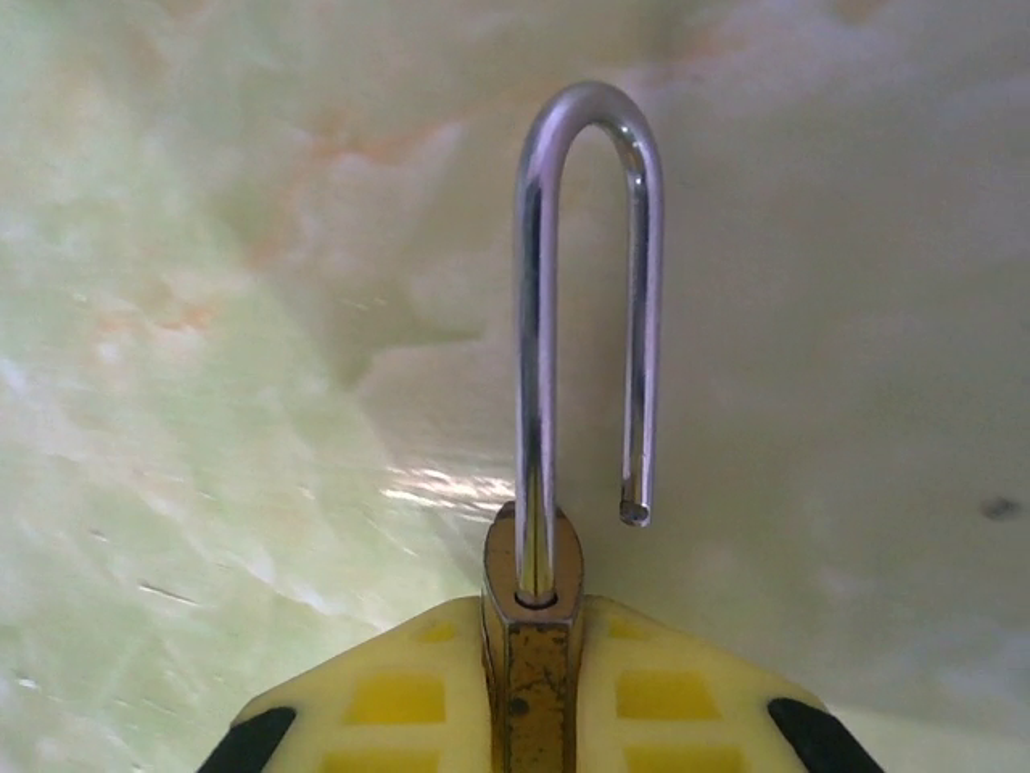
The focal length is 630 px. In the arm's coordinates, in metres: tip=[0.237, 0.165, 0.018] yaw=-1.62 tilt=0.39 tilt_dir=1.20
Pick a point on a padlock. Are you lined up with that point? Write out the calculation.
Padlock: at (539, 636)
Spot straight below the gripper: (531, 633)
Offset right in the image ≈ 0.006 m
Offset up in the image ≈ 0.011 m
Image right, in the arm's axes = (cos(yaw), sin(yaw)) = (cos(-1.62), sin(-1.62)) = (-0.049, -0.999)
Image up, in the arm's axes = (-sin(yaw), cos(yaw)) = (0.999, -0.049)
Move = offset right × image right + offset up × image up = 0.006 × (-0.049, -0.999) + 0.011 × (0.999, -0.049) = (0.011, -0.007) m
Goal = tip + move = (0.237, 0.165) + (0.011, -0.007) = (0.248, 0.158) m
Length of the move = √(0.011² + (-0.007)²) = 0.013 m
Lined up (within 0.02 m)? 0.013 < 0.02, so yes
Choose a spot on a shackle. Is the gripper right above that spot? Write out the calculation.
Shackle: at (538, 290)
Spot straight below the gripper: (531, 633)
Offset right in the image ≈ 0.003 m
Offset up in the image ≈ 0.051 m
Image right, in the arm's axes = (cos(yaw), sin(yaw)) = (cos(-1.62), sin(-1.62)) = (-0.049, -0.999)
Image up, in the arm's axes = (-sin(yaw), cos(yaw)) = (0.999, -0.049)
Move = offset right × image right + offset up × image up = 0.003 × (-0.049, -0.999) + 0.051 × (0.999, -0.049) = (0.051, -0.005) m
Goal = tip + move = (0.237, 0.165) + (0.051, -0.005) = (0.288, 0.160) m
Length of the move = √(0.051² + (-0.005)²) = 0.051 m
Lined up (within 0.02 m)? 0.051 ≥ 0.02, so no
